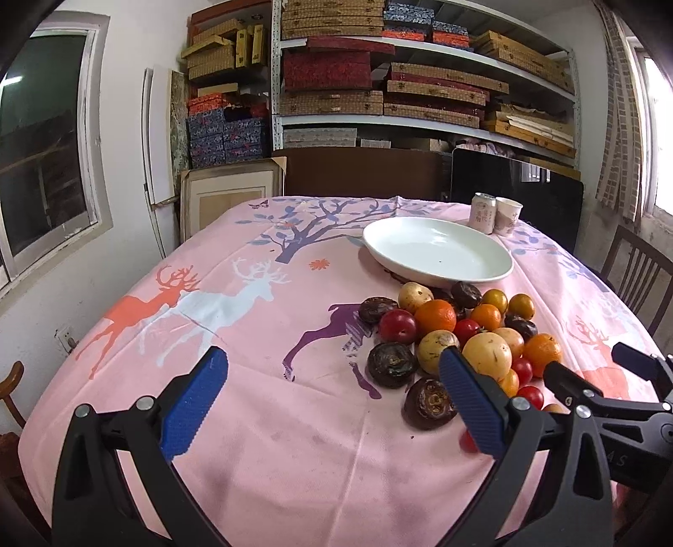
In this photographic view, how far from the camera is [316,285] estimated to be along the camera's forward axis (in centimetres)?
34.4

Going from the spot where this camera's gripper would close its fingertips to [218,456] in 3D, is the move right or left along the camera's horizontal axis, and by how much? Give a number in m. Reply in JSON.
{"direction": "left", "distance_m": 0.081}

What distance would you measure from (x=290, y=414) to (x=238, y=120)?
1553 mm

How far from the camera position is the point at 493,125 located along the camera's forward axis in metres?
1.01

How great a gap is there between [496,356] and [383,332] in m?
0.11

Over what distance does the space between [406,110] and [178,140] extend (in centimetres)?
131.9

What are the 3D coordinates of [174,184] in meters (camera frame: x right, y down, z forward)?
(-0.958, -0.560, 1.287)

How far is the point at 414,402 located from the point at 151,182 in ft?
5.01

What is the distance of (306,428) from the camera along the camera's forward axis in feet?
0.55

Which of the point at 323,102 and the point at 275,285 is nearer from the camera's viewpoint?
the point at 275,285

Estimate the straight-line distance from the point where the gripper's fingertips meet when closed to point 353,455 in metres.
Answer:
0.09

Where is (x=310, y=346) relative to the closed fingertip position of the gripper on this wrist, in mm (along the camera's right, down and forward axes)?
(-22, 34, 118)

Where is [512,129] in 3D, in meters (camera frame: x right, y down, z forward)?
(0.968, -0.793, 0.971)

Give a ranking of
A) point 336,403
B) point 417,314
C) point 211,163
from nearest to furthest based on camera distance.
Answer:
point 336,403 → point 417,314 → point 211,163

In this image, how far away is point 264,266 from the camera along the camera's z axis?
38.5 centimetres

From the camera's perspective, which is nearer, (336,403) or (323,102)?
(336,403)

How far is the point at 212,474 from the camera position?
0.12 meters

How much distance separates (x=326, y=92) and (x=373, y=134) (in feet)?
1.17

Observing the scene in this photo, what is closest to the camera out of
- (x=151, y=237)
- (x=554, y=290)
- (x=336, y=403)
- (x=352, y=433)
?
(x=352, y=433)

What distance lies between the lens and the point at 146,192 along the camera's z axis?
3.540 feet

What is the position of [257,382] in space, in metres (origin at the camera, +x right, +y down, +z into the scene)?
(-0.066, 0.091, 0.205)

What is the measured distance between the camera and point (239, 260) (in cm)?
40.1

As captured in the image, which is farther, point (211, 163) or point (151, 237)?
point (211, 163)

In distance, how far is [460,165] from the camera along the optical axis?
1.08 meters

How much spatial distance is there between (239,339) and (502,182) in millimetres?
1385

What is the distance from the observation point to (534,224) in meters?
1.11

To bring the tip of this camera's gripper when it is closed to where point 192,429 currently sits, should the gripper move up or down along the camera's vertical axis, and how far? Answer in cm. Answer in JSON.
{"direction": "down", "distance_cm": 1.9}
